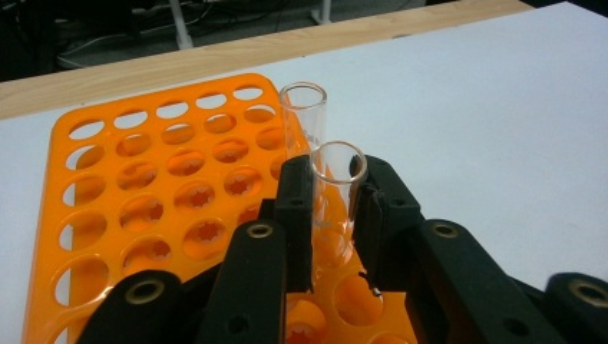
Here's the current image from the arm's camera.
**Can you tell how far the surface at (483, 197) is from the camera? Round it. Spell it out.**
twenty centimetres

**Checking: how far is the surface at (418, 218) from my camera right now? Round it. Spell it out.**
eight centimetres

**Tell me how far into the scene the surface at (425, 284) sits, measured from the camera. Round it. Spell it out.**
seven centimetres

